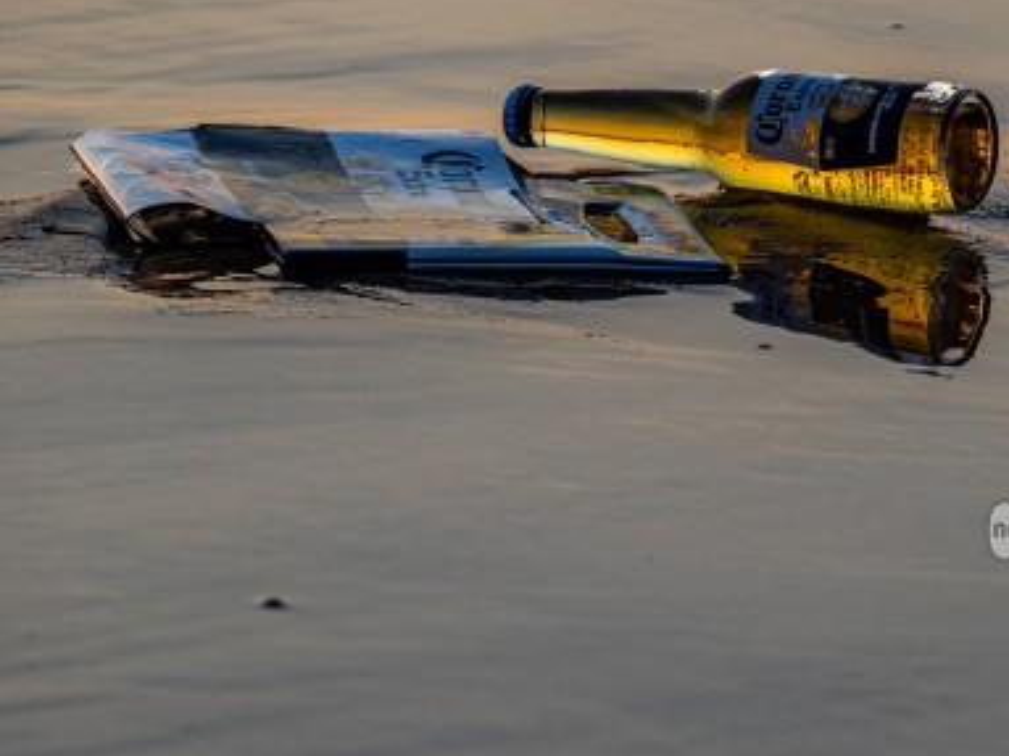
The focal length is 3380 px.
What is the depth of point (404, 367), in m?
1.335
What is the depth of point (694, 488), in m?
1.236
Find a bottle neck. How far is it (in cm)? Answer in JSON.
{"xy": [623, 125], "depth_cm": 154.6}
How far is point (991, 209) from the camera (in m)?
1.538
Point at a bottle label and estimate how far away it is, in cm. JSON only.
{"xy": [828, 122], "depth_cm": 148.6}
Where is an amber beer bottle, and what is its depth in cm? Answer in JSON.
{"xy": [783, 138], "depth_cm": 150.2}
